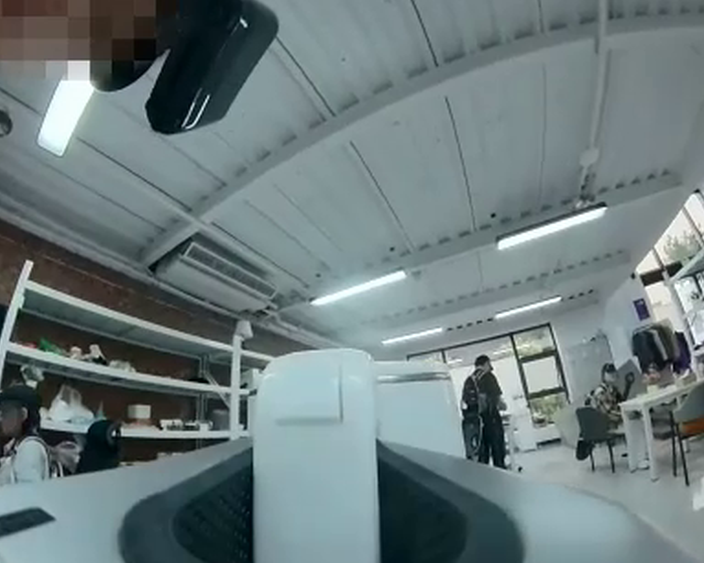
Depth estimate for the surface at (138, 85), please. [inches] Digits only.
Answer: 49.1
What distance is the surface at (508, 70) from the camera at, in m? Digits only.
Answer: 1.309
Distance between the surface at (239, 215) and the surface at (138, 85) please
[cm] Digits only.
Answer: 138.4
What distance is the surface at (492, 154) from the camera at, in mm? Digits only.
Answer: 2121
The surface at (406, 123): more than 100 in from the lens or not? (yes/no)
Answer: no
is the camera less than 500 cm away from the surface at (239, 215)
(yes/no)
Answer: yes
